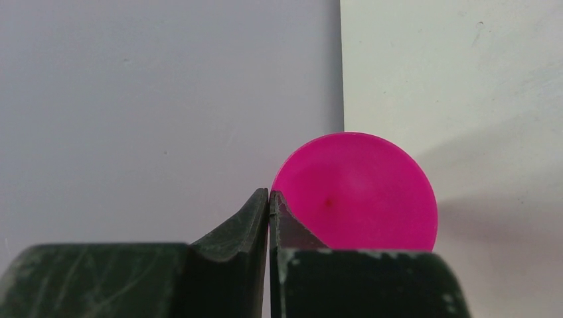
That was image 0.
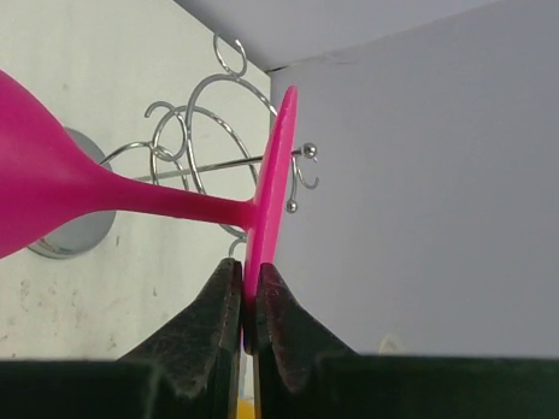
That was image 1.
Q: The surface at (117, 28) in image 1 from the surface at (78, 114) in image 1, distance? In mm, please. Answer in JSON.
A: {"result_mm": 150}
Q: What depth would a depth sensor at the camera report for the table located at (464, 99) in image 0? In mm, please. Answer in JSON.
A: {"result_mm": 248}
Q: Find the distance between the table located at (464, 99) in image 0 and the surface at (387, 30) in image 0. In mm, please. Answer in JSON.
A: {"result_mm": 174}
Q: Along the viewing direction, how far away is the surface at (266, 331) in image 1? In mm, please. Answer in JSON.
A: {"result_mm": 91}
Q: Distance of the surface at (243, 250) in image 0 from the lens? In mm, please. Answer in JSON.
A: {"result_mm": 71}
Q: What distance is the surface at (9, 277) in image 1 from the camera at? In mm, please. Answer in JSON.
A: {"result_mm": 510}
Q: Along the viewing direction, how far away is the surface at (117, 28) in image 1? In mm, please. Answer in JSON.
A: {"result_mm": 684}
